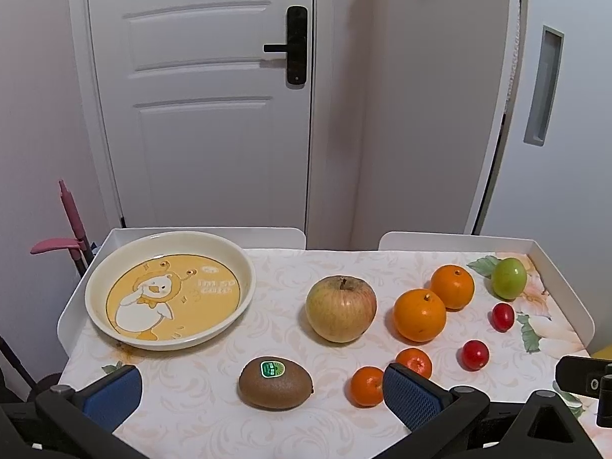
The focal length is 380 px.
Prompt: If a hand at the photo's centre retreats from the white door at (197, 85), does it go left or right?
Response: right

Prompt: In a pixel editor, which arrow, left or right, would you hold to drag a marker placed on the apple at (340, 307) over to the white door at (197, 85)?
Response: left

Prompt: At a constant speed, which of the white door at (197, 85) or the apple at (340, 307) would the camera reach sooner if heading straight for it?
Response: the apple

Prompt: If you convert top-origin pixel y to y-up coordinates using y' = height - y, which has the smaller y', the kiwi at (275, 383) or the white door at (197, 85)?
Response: the kiwi

